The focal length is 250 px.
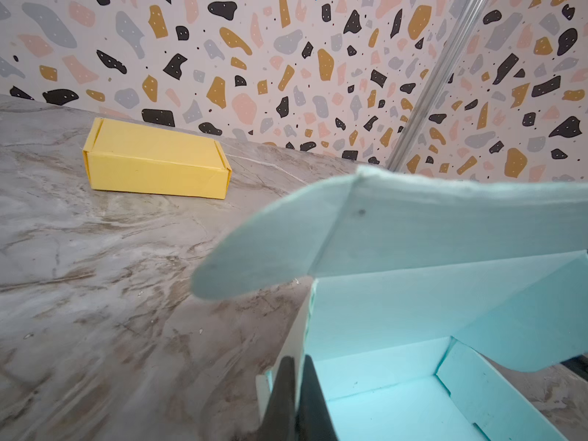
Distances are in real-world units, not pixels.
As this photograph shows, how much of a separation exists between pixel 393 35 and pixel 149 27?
522 millimetres

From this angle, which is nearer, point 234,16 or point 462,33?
point 234,16

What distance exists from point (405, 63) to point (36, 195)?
0.77 metres

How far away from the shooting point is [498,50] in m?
0.60

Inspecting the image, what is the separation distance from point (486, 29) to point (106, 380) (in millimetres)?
923

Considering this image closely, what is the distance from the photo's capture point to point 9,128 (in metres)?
0.33

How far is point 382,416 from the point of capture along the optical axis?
0.17 meters

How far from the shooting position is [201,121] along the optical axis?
548 millimetres

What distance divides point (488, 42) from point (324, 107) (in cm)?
42.0

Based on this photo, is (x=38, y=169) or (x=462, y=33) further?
(x=462, y=33)

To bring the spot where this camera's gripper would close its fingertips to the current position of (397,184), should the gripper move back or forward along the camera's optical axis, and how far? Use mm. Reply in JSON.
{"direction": "back", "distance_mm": 40}

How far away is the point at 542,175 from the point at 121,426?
2.478 feet

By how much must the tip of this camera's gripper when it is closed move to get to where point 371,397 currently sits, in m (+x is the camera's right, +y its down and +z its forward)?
(0.059, 0.070, 0.089)

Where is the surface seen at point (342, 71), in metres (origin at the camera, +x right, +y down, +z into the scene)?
(0.116, -0.331, 0.610)

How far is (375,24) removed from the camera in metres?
0.58

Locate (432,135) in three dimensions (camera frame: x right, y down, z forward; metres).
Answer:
(0.402, -0.228, 0.726)

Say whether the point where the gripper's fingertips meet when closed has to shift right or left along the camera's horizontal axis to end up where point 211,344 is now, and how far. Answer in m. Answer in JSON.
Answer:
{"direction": "left", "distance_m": 0.063}

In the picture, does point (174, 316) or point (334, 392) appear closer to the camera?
point (334, 392)

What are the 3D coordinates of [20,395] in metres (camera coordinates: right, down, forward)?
(-0.151, 0.090, 0.133)

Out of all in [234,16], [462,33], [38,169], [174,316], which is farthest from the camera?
[462,33]

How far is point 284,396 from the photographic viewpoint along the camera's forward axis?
0.07m

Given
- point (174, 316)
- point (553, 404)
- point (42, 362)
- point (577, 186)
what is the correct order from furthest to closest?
1. point (553, 404)
2. point (174, 316)
3. point (42, 362)
4. point (577, 186)

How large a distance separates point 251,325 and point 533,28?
80.1 centimetres

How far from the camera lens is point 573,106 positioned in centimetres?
49.1

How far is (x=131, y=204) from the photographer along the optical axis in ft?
0.93

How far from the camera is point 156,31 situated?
17.56 inches

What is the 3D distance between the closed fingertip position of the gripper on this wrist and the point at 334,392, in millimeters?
103
